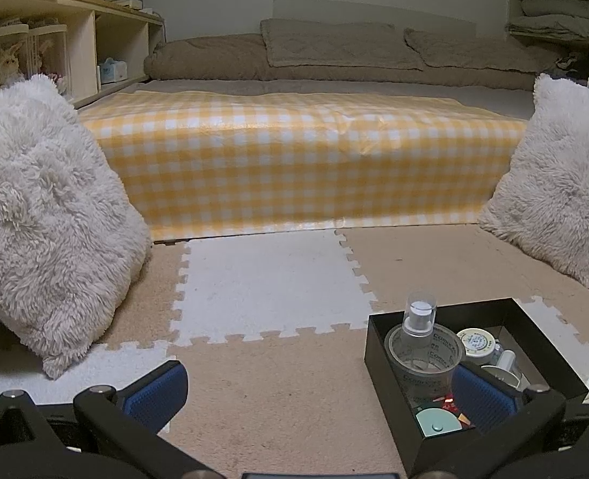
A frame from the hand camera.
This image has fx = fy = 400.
i need the depth for the point at (166,66)
(A) 1.52 metres
(B) 0.73 metres
(C) 6.56 metres
(D) 3.15 metres
Answer:
A
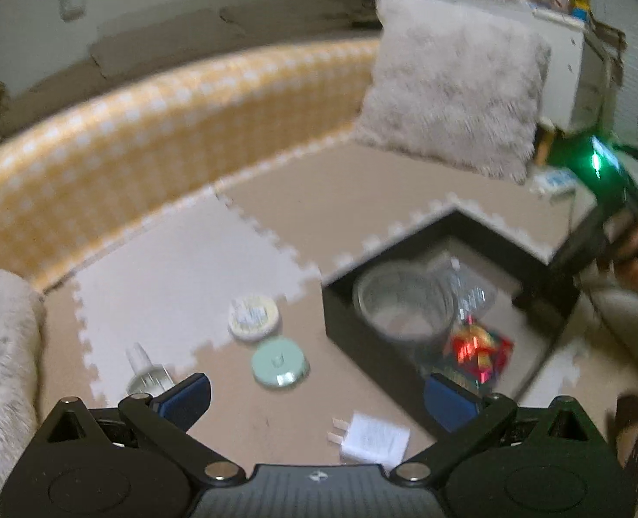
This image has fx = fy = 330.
i need the depth for the point at (487,281)
(A) 0.22 metres
(B) 0.34 metres
(C) 0.09 metres
(D) 0.14 metres
Answer:
B
